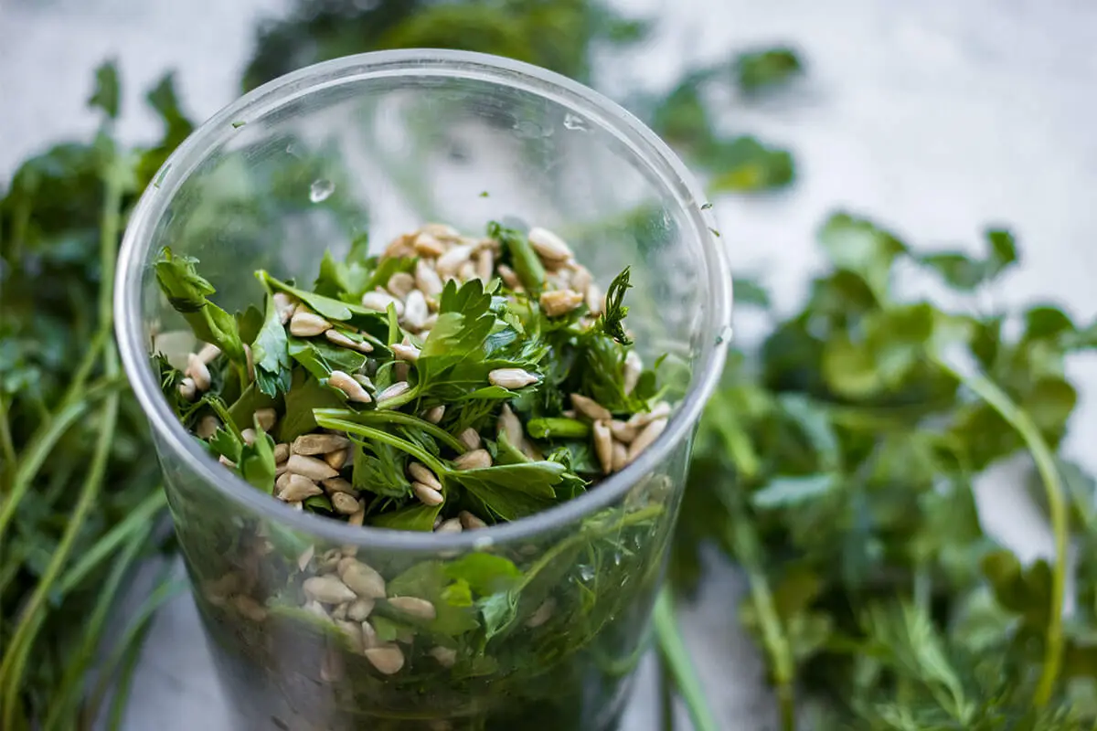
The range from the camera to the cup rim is 30.9 centimeters.
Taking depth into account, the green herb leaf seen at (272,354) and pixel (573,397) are 5.1 centimeters apart.
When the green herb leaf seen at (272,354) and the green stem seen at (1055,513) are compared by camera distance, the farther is the green stem.
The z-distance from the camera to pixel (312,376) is 28.2 centimeters.
